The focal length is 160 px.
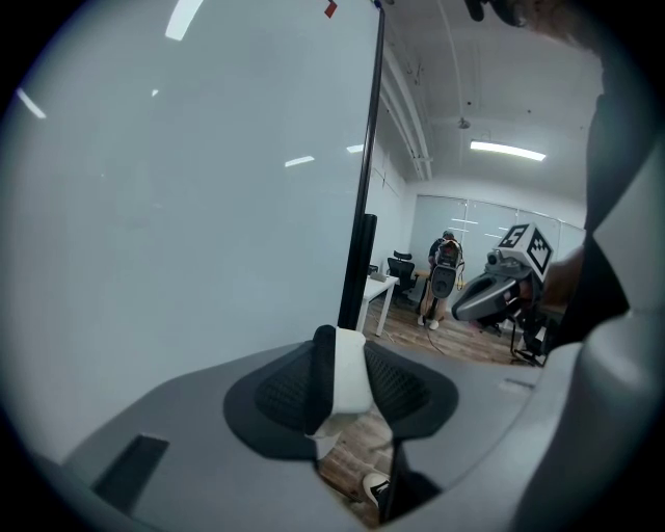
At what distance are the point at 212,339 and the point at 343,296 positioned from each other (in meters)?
0.155

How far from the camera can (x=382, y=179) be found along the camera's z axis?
2158 mm

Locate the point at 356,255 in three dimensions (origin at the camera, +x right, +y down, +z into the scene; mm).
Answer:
(30, -13, 202)

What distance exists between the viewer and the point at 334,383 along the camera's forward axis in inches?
3.21

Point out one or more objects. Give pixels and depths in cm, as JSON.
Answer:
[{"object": "white-and-black eraser", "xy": [352, 367], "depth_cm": 9.0}]

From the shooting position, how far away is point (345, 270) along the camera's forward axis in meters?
0.195

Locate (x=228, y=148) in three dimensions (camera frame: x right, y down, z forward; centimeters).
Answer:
(-5.6, -6.2, 6.2)

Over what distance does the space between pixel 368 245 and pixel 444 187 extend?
365.4 centimetres

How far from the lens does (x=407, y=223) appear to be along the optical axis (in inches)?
120.15

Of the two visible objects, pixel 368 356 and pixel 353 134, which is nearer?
pixel 368 356

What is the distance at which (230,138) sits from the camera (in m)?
0.061

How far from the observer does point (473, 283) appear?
0.225 metres

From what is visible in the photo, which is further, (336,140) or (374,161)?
(374,161)

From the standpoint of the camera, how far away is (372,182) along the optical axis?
1948 millimetres

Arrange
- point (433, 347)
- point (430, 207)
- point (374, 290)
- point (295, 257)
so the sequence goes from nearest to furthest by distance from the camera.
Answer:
point (295, 257) < point (374, 290) < point (433, 347) < point (430, 207)

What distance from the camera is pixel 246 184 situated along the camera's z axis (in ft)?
0.255

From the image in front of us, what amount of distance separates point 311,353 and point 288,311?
0.153 ft

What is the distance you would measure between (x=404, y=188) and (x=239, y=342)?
3691 mm
